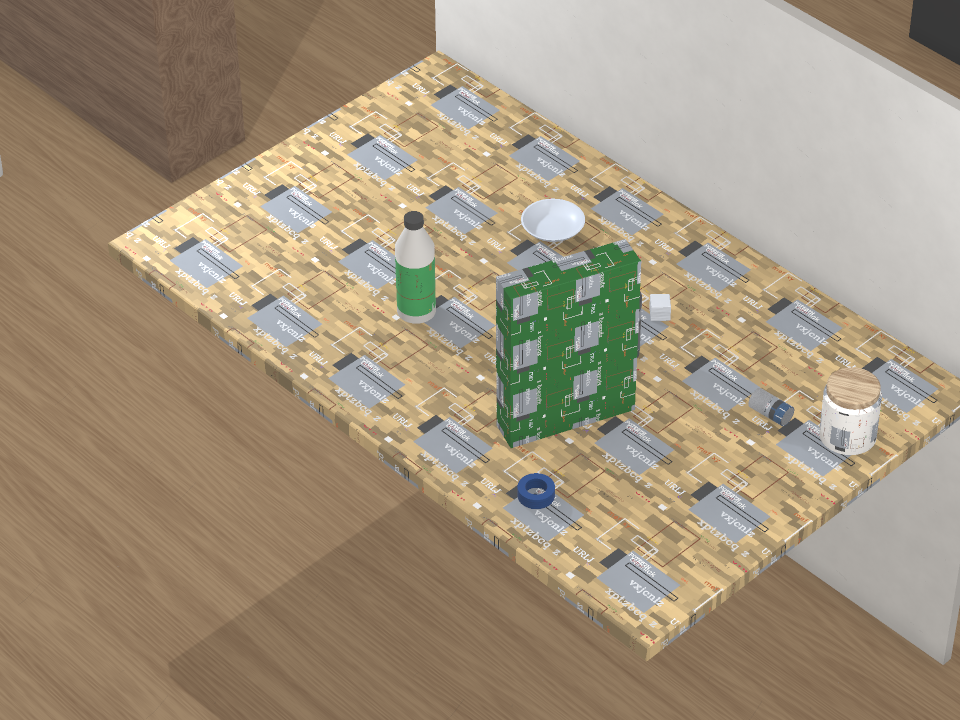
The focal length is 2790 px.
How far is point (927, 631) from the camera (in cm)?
459.6
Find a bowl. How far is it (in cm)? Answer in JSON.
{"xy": [553, 220], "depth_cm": 447.1}
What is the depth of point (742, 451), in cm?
409.5
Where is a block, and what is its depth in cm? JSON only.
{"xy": [660, 307], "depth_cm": 428.2}
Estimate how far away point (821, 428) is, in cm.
409.0
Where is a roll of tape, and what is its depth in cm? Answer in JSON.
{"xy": [536, 483], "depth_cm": 403.8}
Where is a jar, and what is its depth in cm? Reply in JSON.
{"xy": [850, 411], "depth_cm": 402.3}
